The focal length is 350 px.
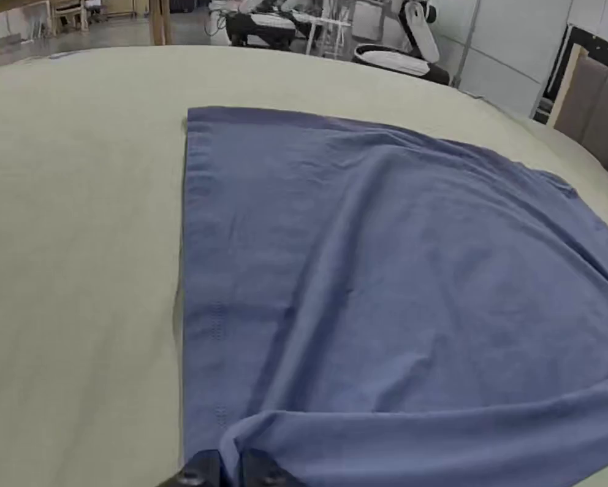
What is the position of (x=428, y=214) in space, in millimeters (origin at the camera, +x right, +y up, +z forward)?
(114, 28, 312)

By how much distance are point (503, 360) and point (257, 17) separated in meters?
3.79

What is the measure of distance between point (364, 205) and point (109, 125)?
1.023 feet

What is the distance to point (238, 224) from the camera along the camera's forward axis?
0.24 meters

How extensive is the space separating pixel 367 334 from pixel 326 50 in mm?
3604

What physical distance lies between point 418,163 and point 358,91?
32.9 centimetres

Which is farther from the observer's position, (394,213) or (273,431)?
(394,213)

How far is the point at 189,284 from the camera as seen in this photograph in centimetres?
19.2

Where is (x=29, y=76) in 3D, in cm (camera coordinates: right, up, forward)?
(-61.0, 43.6, 59.8)

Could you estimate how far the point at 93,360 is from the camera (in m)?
0.14

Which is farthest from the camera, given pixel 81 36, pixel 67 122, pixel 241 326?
pixel 81 36

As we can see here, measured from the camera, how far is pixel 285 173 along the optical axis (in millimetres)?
320

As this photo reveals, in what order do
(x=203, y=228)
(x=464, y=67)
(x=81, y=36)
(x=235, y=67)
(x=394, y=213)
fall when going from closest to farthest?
(x=203, y=228) → (x=394, y=213) → (x=235, y=67) → (x=464, y=67) → (x=81, y=36)

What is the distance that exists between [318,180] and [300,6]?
4.97 meters

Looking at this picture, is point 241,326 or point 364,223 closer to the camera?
point 241,326

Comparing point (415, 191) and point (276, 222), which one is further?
point (415, 191)

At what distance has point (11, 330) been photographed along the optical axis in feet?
0.46

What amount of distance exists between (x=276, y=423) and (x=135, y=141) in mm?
324

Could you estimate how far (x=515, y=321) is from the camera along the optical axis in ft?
0.72

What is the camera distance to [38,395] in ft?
0.39

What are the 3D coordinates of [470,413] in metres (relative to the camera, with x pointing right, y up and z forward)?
(0.088, -0.080, 0.152)

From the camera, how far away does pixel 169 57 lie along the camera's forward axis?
716mm

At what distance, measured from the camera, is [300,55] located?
36.43 inches
